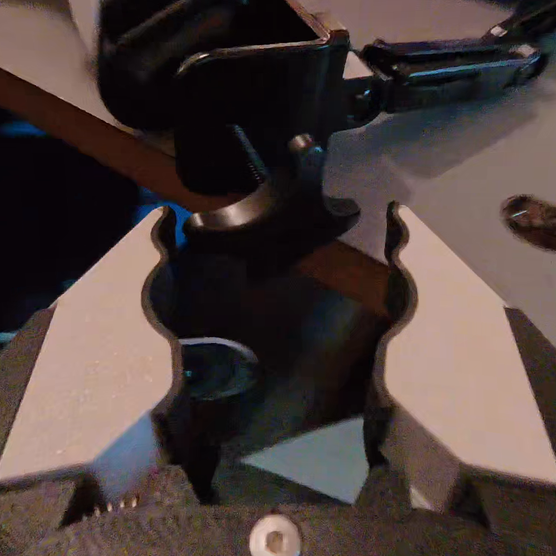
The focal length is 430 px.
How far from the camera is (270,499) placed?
805 mm

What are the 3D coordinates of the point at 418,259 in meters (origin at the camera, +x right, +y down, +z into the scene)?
(0.035, -0.005, 0.104)

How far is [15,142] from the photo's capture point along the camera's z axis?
0.414 meters

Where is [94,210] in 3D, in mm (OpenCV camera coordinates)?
(-203, -78, 469)

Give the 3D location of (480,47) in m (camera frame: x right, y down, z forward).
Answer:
(0.104, -0.119, 0.209)

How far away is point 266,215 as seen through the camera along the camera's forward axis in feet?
0.387

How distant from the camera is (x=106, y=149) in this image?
8.50 inches

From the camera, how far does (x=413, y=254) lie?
106 millimetres

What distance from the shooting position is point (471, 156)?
0.209 metres

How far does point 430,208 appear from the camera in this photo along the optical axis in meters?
0.184

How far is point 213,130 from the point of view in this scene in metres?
0.148

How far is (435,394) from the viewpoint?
0.240ft
